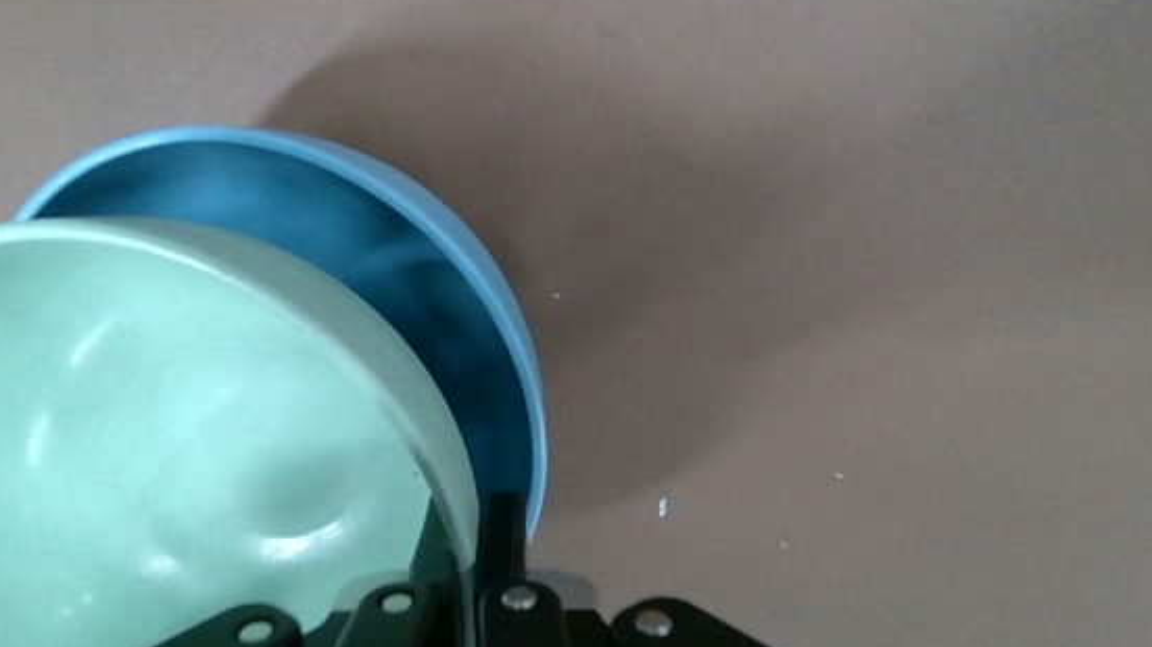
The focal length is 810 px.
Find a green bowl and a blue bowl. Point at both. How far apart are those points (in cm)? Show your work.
Green bowl: at (132, 449), depth ≈ 18.4 cm
Blue bowl: at (414, 280), depth ≈ 19.9 cm
Offset across the image ≈ 7.3 cm
Depth offset = 19.9 - 18.4 = 1.5 cm
Distance = √(offset across the image² + depth offset²) = √(7.3² + 1.5²) = 7.5 cm
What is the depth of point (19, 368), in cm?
16.5
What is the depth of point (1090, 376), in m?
0.194
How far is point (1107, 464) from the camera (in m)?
0.200
